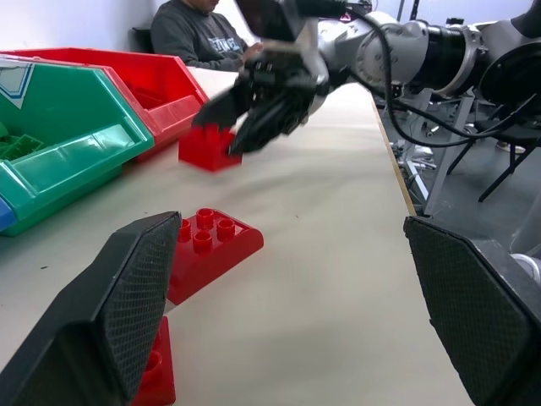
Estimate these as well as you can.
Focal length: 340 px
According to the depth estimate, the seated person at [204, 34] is 1191 mm from the camera.
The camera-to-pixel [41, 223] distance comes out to 207 mm.
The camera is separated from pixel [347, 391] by 120 mm.
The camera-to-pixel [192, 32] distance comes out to 1145 mm.
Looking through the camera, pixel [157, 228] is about 82 mm away.
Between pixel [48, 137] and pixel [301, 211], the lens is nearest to pixel [301, 211].
